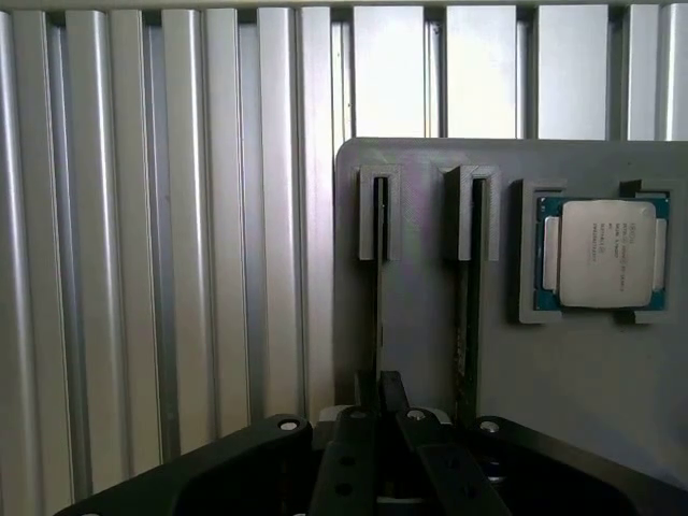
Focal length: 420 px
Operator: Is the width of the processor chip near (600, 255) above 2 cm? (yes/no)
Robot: Yes
